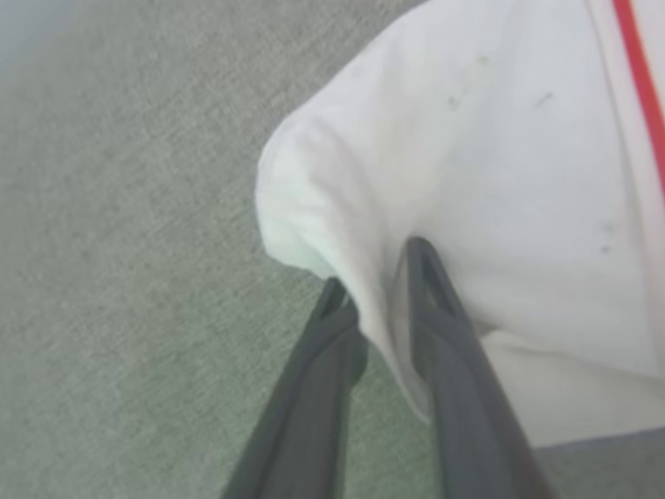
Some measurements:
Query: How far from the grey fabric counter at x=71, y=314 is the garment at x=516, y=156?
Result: Roughly 141 mm.
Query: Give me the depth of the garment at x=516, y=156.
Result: About 92 mm from the camera.
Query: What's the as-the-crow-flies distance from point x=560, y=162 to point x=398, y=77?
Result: Somewhere around 45 mm.
